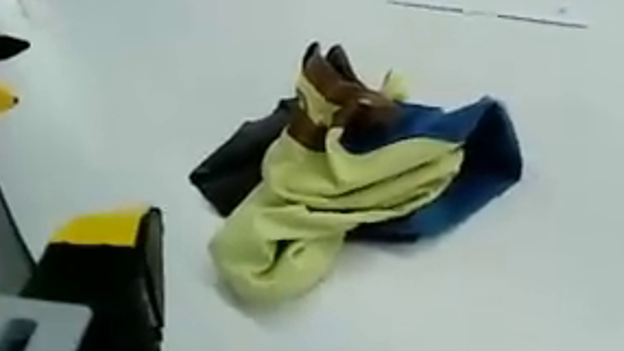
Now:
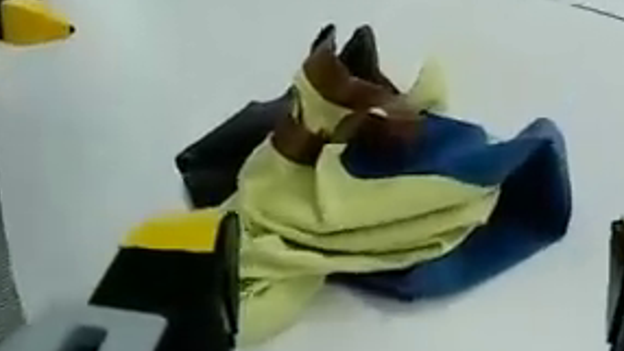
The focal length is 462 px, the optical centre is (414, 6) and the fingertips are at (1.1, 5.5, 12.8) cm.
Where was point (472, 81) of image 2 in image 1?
[424, 84]
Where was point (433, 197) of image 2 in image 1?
[416, 154]
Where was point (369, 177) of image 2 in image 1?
[364, 152]
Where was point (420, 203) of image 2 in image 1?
[408, 161]
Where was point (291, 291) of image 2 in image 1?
[322, 247]
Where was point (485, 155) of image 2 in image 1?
[448, 121]
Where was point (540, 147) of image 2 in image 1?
[488, 110]
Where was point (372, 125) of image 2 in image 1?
[359, 113]
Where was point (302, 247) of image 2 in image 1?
[323, 210]
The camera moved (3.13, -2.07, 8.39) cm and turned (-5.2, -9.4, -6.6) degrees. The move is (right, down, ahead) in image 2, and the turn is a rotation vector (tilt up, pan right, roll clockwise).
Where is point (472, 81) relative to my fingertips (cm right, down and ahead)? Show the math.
Match in image 1: (424, 84)
Lens distortion: small
With the camera's turn undone = (424, 84) rotated by (5.2, 9.4, 6.6) degrees = (493, 47)
Disparity in y = 47 − 81 = -34 px
Pixels from centre = 47 − 6 = 41 px
Depth = (focal length × move down − pixels from centre × move ahead) ÷ disparity = (462 × (-2.07) − 41 × 8.39) ÷ (-34) = (-956.34 − 343.99) ÷ (-34) = -1300.33 ÷ (-34) = 38.2 cm
Right of the camera = (x − centre x) × depth ÷ focal length = (472 − 414) × 38.2 ÷ 462 = 4.8 cm
Down from the camera = (y − centre y) × depth ÷ focal length = (81 − 6) × 38.2 ÷ 462 = 6.2 cm
Offset = (right, down, depth) − fingertips = (4.8, 6.2, 38.2) − (1.1, 5.5, 12.8) = (3.7, 0.7, 25.4) cm
Is that point where the fingertips would close? no
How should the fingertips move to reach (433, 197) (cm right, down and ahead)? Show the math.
Match in image 1: (416, 154)
Lens distortion: small
With the camera's turn undone = (416, 154) rotated by (5.2, 9.4, 6.6) degrees = (477, 114)
Disparity in y = 114 − 197 = -83 px
Pixels from centre = 114 − 6 = 108 px
Depth = (focal length × move down − pixels from centre × move ahead) ÷ disparity = (462 × (-2.07) − 108 × 8.39) ÷ (-83) = (-956.34 − 906.12) ÷ (-83) = -1862.46 ÷ (-83) = 22.4 cm
Right of the camera ≈ 1.0 cm
Down from the camera ≈ 9.8 cm
Offset = (right, down, depth) − fingertips = (1.0, 9.8, 22.4) − (1.1, 5.5, 12.8) = (-0.1, 4.3, 9.6) cm
Is that point where the fingertips would close? no
